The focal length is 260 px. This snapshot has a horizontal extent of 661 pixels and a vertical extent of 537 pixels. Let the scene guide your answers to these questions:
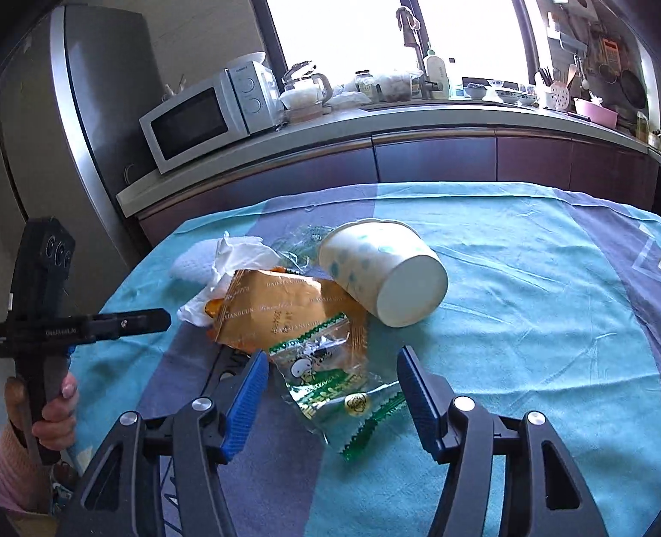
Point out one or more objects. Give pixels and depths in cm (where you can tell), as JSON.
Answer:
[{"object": "paper cup", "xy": [385, 271], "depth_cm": 14.6}, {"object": "table", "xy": [544, 292], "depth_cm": 15.4}, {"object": "crumpled tissue", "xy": [239, 258], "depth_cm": 22.8}, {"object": "clear wrapper", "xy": [329, 378]}, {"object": "snack wrapper", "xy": [278, 309], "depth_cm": 17.5}]

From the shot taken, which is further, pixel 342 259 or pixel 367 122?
pixel 367 122

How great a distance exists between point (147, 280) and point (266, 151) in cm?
40.1

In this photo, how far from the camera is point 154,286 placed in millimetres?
301

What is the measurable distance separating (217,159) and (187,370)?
55.5 cm

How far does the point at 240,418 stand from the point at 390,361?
102 mm

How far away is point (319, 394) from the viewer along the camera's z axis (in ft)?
0.387

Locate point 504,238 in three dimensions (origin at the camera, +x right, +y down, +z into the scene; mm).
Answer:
(167, -32, 213)

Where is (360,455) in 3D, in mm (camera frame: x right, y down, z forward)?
(15, 94, 108)

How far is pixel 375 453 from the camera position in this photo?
0.108 m

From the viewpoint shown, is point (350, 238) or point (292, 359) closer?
point (292, 359)

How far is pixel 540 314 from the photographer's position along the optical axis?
0.141 m

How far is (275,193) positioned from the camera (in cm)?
63.3

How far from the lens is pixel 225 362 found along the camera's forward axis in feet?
0.583

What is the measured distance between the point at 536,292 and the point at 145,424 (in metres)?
0.244

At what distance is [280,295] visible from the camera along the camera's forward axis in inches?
7.19

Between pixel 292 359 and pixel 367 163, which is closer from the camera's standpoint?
pixel 292 359

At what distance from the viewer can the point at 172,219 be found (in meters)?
0.662
